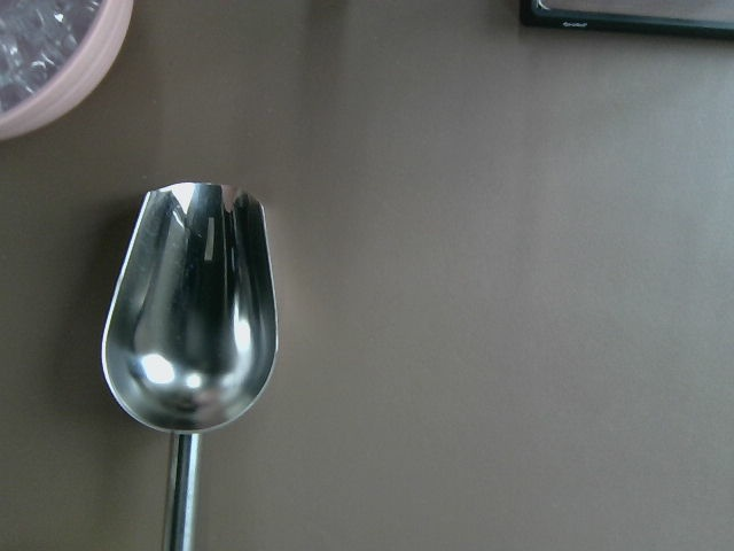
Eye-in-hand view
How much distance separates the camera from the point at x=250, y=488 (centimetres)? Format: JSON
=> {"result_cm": 34.9}
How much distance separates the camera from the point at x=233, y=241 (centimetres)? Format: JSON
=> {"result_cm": 32.5}
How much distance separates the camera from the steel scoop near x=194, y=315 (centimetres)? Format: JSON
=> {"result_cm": 32.1}
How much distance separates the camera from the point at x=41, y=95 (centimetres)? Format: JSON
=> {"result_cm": 24.9}
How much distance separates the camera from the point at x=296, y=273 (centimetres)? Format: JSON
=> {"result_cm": 34.6}
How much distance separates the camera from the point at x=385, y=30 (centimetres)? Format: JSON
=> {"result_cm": 34.4}
